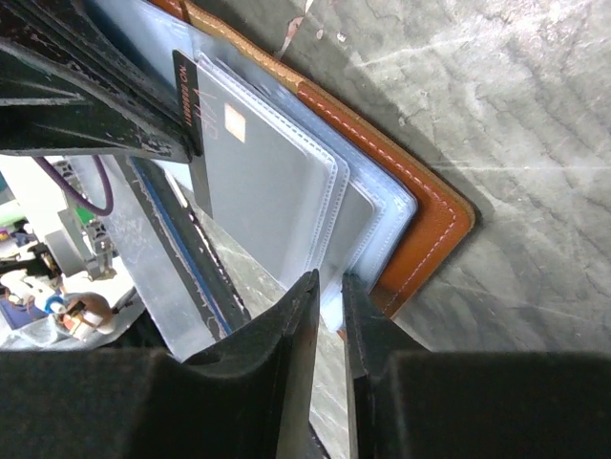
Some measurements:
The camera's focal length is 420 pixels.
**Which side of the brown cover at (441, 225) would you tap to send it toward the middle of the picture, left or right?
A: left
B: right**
B

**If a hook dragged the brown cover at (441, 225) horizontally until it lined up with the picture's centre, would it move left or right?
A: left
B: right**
A

